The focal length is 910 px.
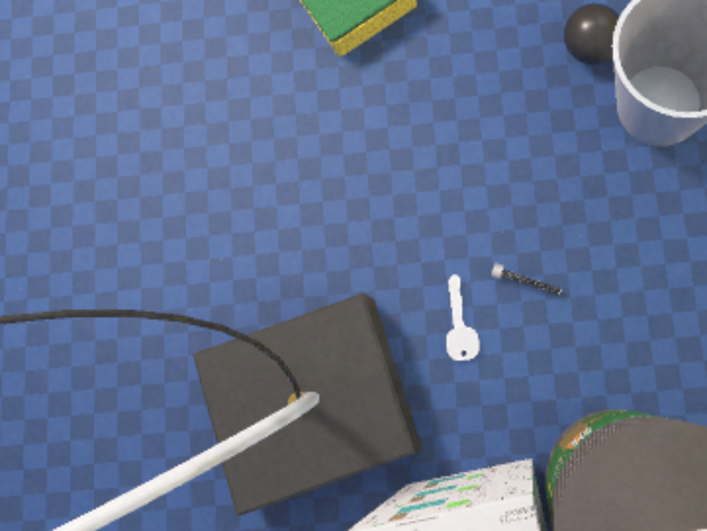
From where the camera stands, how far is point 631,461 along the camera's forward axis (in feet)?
1.04

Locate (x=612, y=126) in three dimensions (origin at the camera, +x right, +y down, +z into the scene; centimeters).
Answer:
(17.0, -9.1, 58.2)

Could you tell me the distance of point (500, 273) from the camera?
57.4 centimetres

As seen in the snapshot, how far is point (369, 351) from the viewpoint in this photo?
1.797 feet

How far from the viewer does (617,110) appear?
0.58 m

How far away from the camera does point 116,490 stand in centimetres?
61.2

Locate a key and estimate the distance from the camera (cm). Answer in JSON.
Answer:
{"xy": [461, 332], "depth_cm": 58.0}

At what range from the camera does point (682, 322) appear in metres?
0.56

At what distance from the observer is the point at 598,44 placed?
556mm

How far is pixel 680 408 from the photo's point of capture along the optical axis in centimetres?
55.2

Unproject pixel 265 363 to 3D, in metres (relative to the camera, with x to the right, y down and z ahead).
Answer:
(-0.051, 0.057, 0.559)
